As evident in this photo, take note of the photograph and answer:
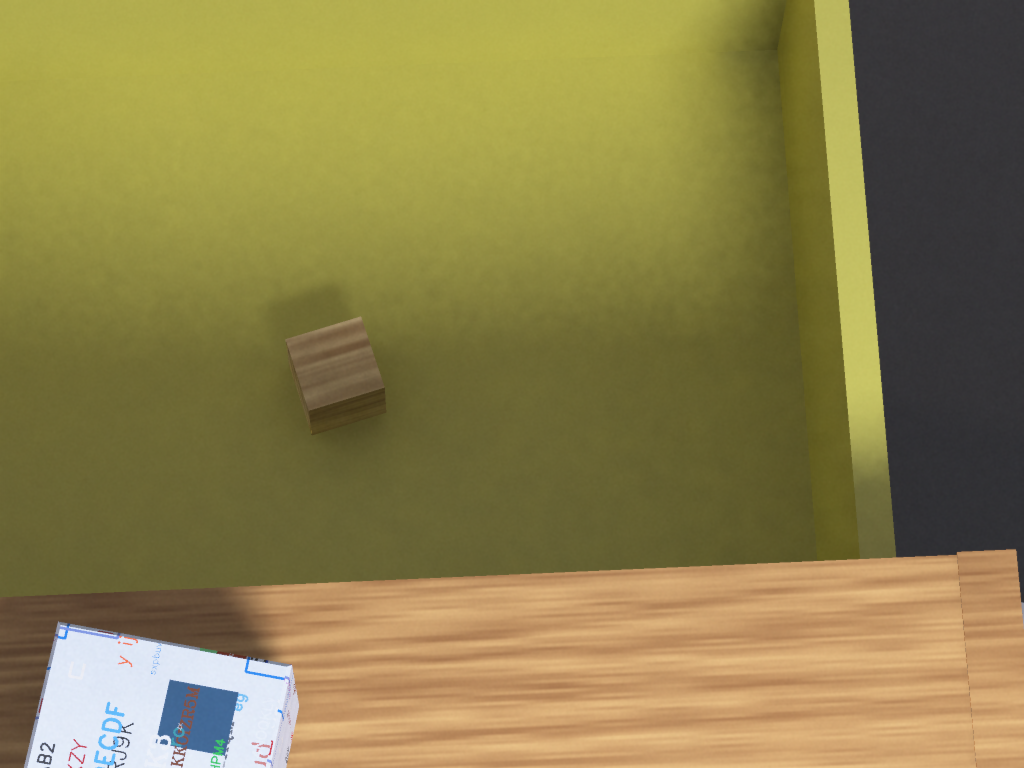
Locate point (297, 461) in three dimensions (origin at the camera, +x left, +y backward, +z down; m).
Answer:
(0.053, -0.925, 0.019)

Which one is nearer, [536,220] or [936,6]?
[536,220]

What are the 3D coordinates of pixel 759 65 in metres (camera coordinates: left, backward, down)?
(-0.063, -0.961, -0.081)

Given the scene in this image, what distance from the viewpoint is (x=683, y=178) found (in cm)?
95.0

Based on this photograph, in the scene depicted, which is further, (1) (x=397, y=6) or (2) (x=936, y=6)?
(2) (x=936, y=6)

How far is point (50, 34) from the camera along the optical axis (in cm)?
93.1

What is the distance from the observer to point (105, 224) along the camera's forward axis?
94.5 cm

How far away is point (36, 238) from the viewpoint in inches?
37.13

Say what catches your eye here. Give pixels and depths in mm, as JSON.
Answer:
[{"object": "block", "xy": [336, 375], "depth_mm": 912}]

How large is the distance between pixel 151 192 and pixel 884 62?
0.637 m

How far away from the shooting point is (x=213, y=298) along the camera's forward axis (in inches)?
36.95

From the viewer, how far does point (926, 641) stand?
78.6 cm

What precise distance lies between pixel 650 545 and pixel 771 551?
0.030 m

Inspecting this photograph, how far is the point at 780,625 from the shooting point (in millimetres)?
787

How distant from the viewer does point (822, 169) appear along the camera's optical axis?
2.853ft

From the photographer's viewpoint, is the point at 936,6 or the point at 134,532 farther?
the point at 936,6

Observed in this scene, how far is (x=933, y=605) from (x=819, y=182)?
5.11 inches

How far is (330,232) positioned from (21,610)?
7.43 inches
